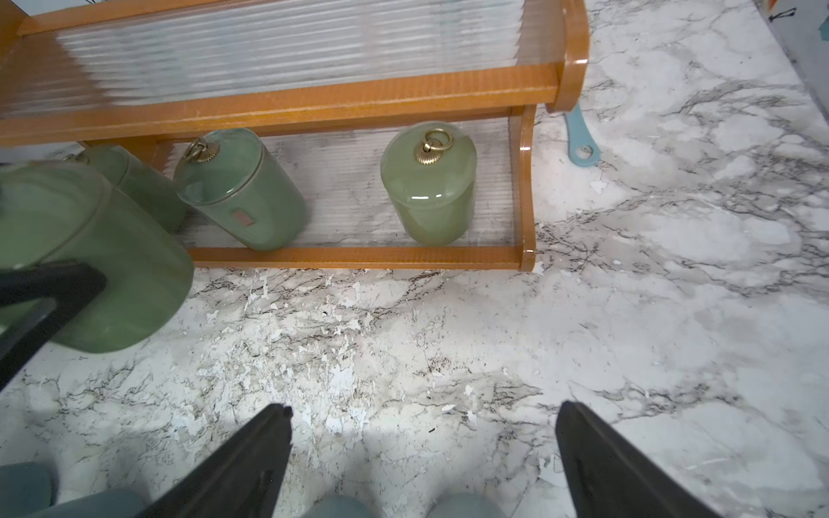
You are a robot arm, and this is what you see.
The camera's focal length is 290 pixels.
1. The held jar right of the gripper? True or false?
False.
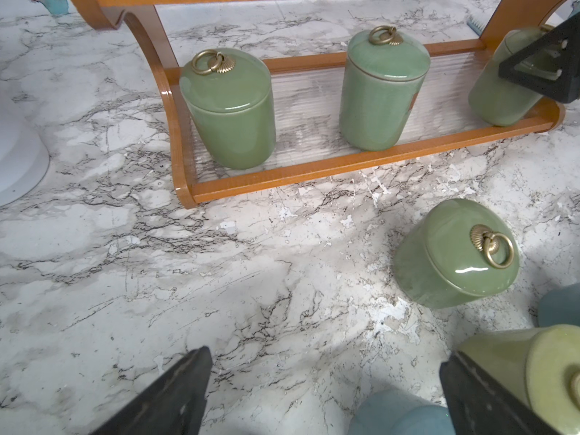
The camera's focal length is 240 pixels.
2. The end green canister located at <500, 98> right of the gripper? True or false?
True.
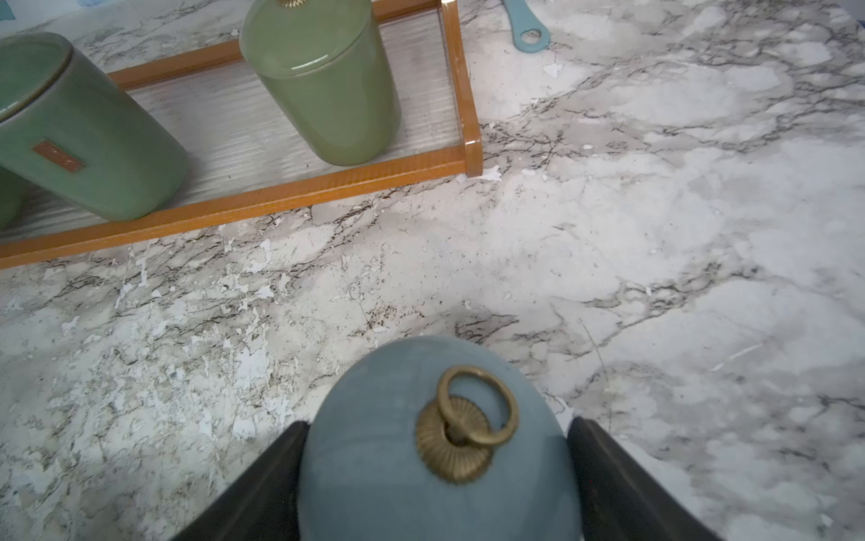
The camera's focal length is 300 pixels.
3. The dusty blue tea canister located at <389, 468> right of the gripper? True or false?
False.
